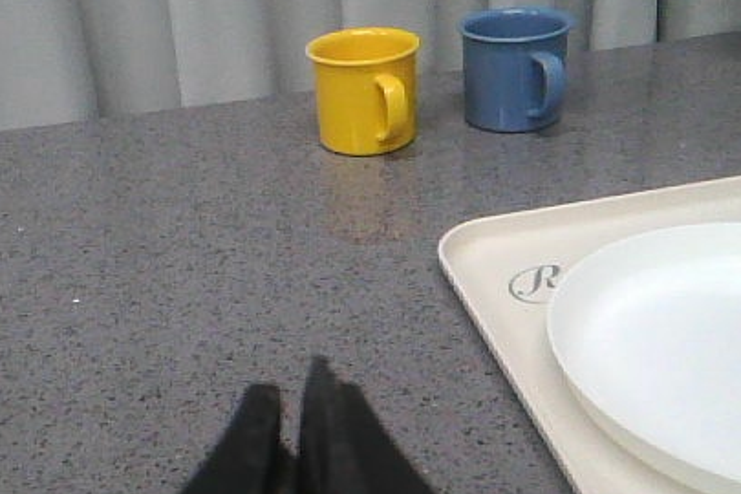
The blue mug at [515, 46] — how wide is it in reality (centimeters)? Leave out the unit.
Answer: 7.2
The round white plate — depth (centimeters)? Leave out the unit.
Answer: 38.4
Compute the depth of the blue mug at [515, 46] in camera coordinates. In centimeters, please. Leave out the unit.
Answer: 58.6
